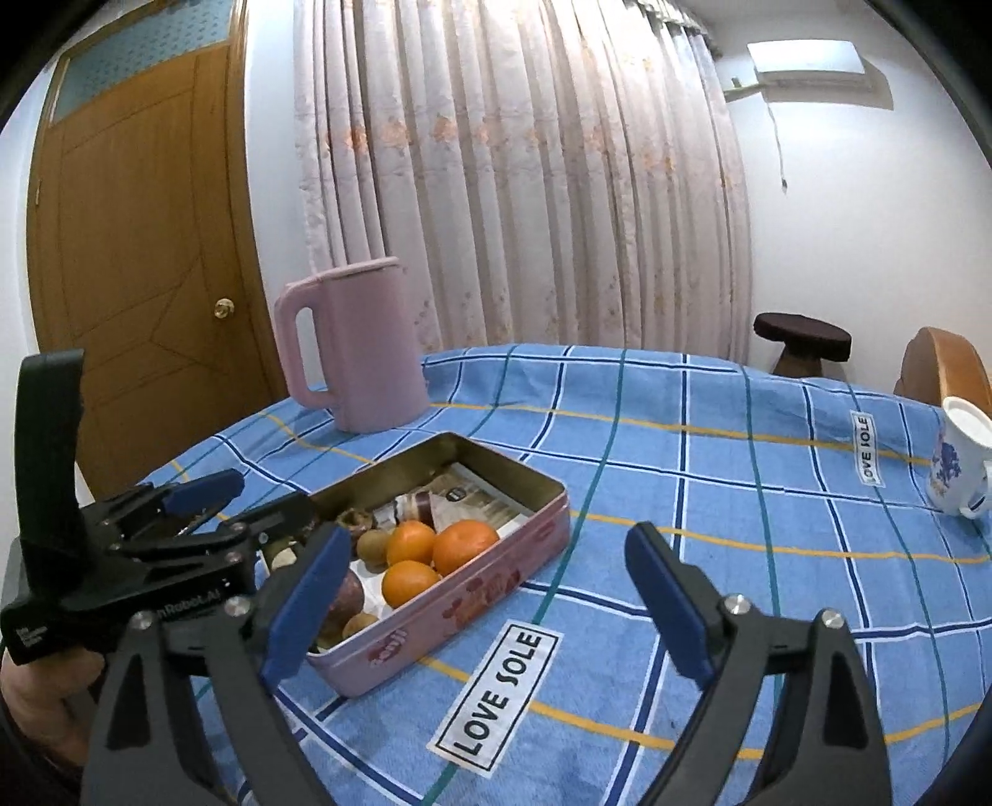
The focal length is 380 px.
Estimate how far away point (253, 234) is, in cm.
85.6
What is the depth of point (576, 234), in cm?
126.9
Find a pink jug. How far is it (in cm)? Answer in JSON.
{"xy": [363, 323], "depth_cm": 42.9}
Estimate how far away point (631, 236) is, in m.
1.326
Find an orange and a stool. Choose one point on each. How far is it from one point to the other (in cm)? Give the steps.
Orange: at (463, 541), depth ≈ 22.9 cm
Stool: at (780, 325), depth ≈ 149.2 cm
Difference in the image plane ≈ 167.0 cm
Depth difference = 149.2 − 22.9 = 126.3 cm
Total distance = √(difference in the image plane² + depth difference²) = √(167.0² + 126.3²) = 209.4 cm
